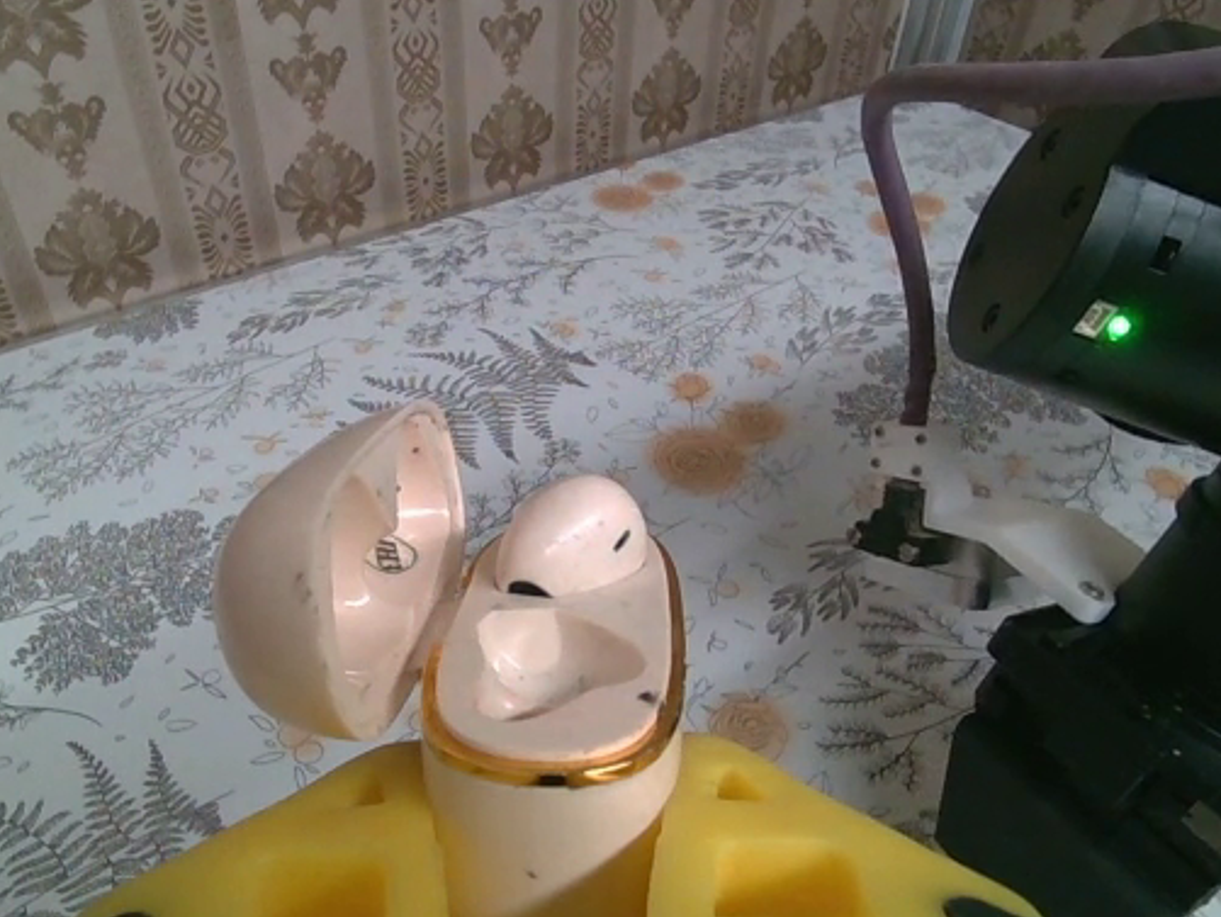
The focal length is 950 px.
Next, the distance between the earbud seen at column 577, row 536 and the lid seen at column 351, row 509.
Answer: about 0.9 inches
What width must the gripper clear to close on the earbud?
Answer: about 0.6 inches
What's the camera's distance to the lid seen at column 351, row 509?
Answer: about 3.5 inches
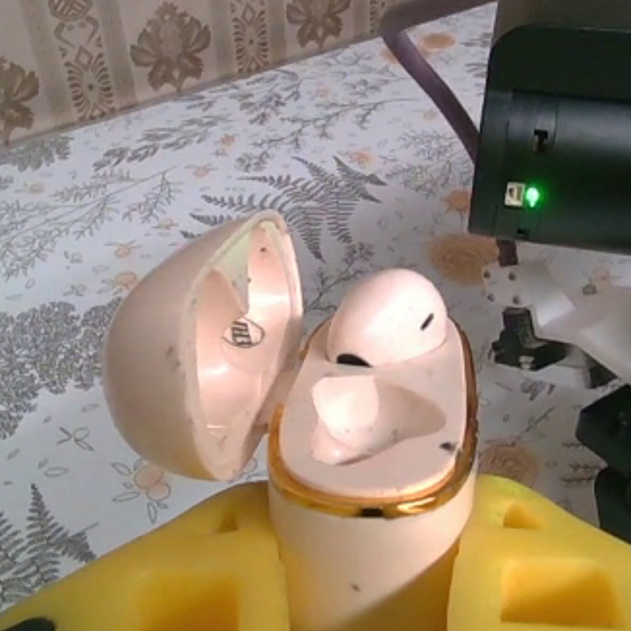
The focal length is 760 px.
Next, the distance between the pale earbud seen at column 391, row 318 and the cream case seen at column 366, row 405.
Answer: about 0.5 inches
What width must the gripper clear to close on the pale earbud?
Answer: about 0.6 inches
What's the camera's distance to the pale earbud?
Answer: about 3.6 inches
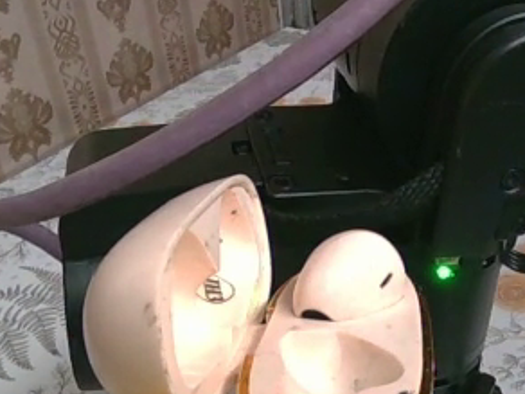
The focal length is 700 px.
Next, the distance between the lid seen at column 153, row 366 and the earbud seen at column 353, row 276.
Answer: about 1.3 inches
What's the camera's distance to the earbud seen at column 353, row 276?
Answer: about 3.7 inches
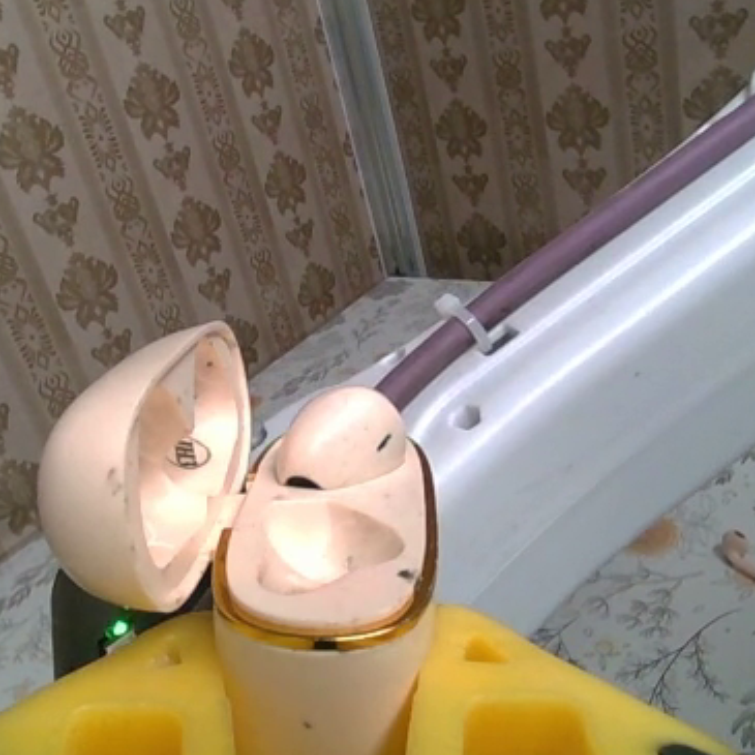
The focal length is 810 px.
Next, the distance between the earbud seen at column 346, row 437 and the lid seen at column 158, row 497.
Answer: about 0.9 inches
What's the camera's distance to the lid seen at column 158, row 497?
Answer: about 3.5 inches
